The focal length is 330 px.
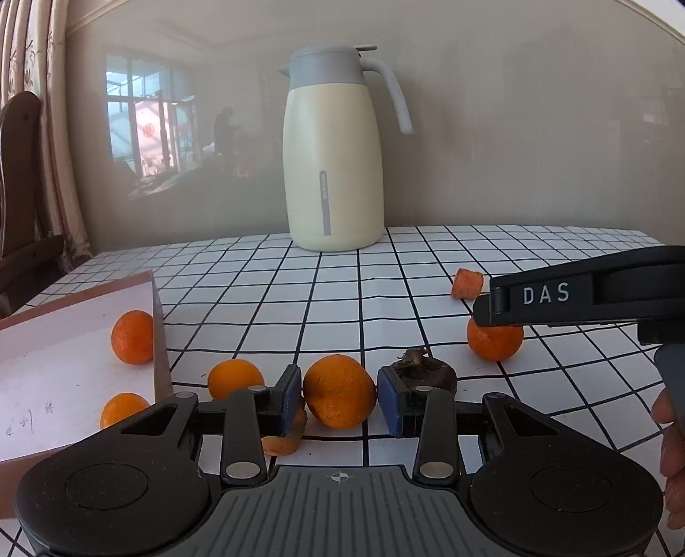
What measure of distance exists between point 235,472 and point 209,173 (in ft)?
1.812

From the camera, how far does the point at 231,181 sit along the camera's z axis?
1.715ft

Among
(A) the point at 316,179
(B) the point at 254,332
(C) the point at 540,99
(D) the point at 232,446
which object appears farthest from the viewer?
(C) the point at 540,99

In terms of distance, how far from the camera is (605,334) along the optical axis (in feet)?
0.692

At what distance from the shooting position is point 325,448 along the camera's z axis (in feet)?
0.499

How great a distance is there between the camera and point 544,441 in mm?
61

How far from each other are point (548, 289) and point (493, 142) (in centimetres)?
48.2

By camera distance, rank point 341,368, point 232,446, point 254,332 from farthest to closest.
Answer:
point 254,332, point 341,368, point 232,446

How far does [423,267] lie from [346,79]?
246 millimetres

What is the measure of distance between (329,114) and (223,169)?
24.3 centimetres

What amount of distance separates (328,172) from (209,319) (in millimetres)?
215

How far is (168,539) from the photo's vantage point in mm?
35

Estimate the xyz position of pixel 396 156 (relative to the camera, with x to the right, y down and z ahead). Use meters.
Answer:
(0.086, -0.196, 0.498)

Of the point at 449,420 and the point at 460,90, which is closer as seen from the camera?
the point at 449,420

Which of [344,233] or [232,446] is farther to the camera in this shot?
[344,233]

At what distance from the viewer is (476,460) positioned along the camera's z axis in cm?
13.2

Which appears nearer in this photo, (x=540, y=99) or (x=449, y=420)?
(x=449, y=420)

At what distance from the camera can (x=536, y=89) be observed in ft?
1.418

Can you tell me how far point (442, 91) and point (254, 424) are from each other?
53.9 cm

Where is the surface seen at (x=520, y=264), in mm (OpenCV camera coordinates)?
(211, -19, 352)

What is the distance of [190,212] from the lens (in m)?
0.544

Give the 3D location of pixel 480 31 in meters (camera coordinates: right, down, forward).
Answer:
(0.230, -0.419, 0.402)

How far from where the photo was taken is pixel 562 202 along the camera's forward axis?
505 mm
